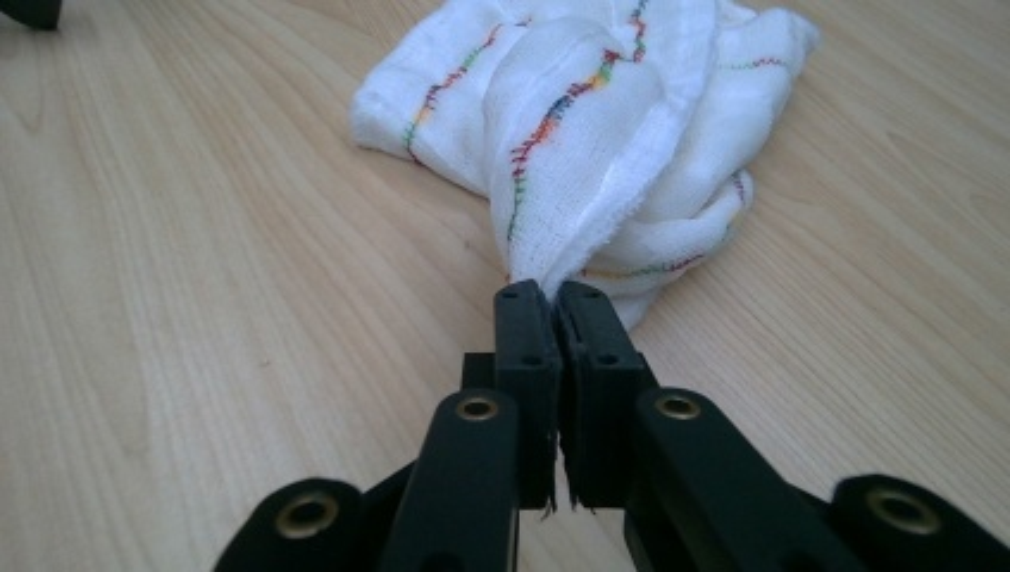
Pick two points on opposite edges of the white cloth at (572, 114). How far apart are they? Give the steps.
Actual span: about 14.7 cm
Opposite edges: (397, 44), (753, 188)
Span in pixels = sqrt((753 - 397)^2 + (188 - 44)^2) = 384 px
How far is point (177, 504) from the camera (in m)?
0.136
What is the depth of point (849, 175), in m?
0.207
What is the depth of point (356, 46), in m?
0.229
